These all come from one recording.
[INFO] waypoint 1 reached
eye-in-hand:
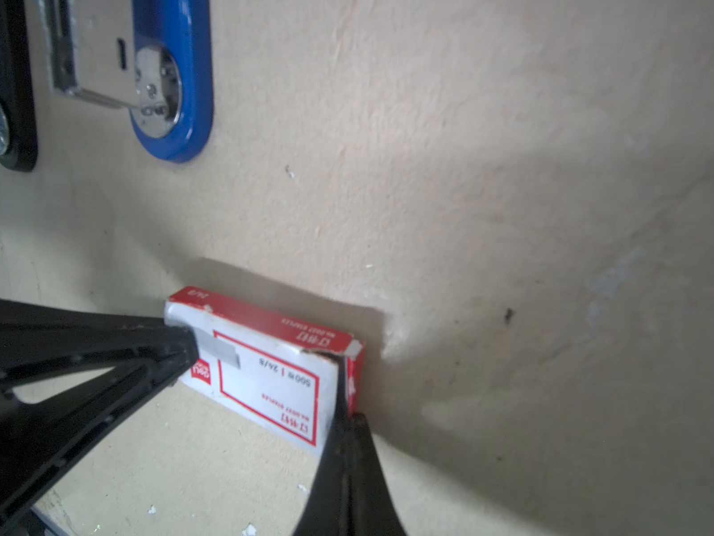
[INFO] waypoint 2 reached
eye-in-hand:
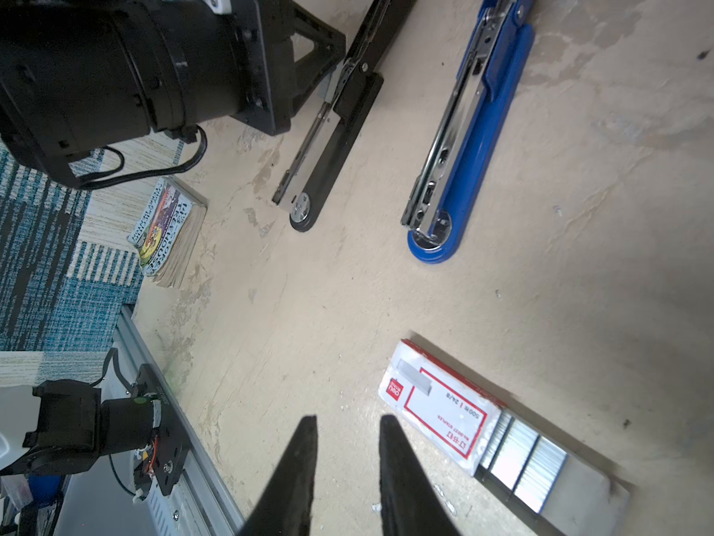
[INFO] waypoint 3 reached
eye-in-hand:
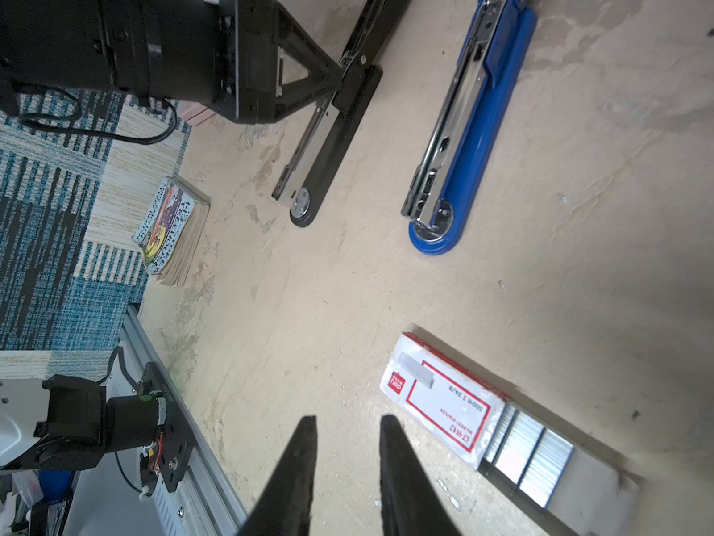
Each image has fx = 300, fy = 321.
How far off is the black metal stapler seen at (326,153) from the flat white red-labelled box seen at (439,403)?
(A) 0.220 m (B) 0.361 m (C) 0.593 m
(A) 0.220 m
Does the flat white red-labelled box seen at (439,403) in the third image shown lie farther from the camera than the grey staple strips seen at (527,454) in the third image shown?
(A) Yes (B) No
(A) Yes
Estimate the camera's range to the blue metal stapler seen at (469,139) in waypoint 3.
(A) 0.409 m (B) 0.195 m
(B) 0.195 m
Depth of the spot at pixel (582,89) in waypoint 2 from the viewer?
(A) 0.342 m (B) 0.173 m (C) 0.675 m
(B) 0.173 m
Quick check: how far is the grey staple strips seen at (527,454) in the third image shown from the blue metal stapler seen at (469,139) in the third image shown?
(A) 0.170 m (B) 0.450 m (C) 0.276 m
(A) 0.170 m
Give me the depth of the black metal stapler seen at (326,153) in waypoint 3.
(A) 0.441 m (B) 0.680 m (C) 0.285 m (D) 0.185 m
(C) 0.285 m
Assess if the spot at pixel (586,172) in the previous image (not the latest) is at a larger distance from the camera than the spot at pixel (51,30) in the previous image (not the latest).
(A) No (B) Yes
(B) Yes
